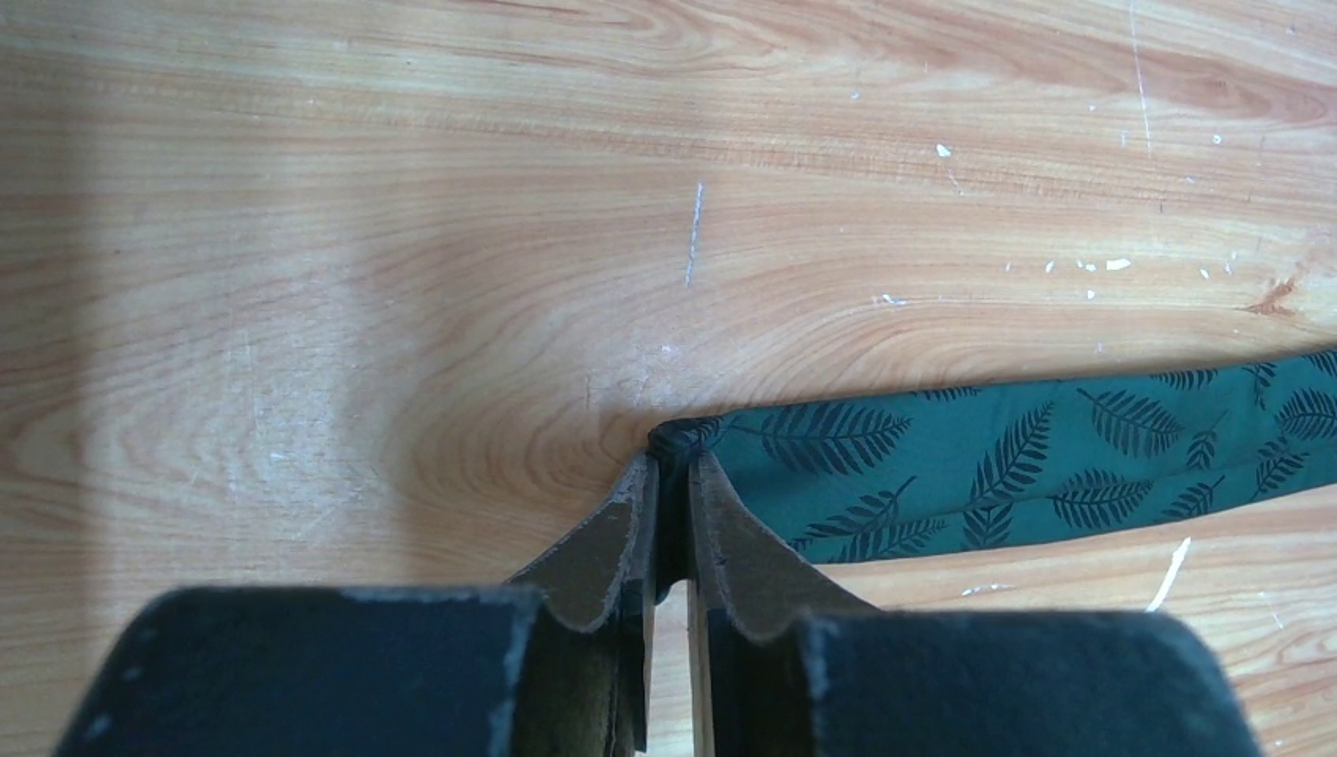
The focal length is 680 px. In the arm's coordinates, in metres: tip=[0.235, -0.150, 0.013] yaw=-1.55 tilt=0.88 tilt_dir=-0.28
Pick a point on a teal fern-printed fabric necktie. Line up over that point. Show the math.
Teal fern-printed fabric necktie: at (940, 472)
Going straight down, the gripper lands at: (665, 460)
Offset right in the image ~ 0.075 m
Offset up in the image ~ -0.007 m
Image right, in the arm's axes = (cos(yaw), sin(yaw)) = (cos(-1.55), sin(-1.55)) = (0.021, -1.000)
Image up, in the arm's axes = (-sin(yaw), cos(yaw)) = (1.000, 0.021)
Move = offset right * image right + offset up * image up = 0.075 * (0.021, -1.000) + (-0.007) * (1.000, 0.021) = (-0.005, -0.075) m
New position = tip + move = (0.235, -0.150) + (-0.005, -0.075) = (0.230, -0.225) m
Length of the move = sqrt((-0.005)**2 + (-0.075)**2) = 0.075 m
Lined up to begin with (within 0.02 m)? 0.075 >= 0.02, so no
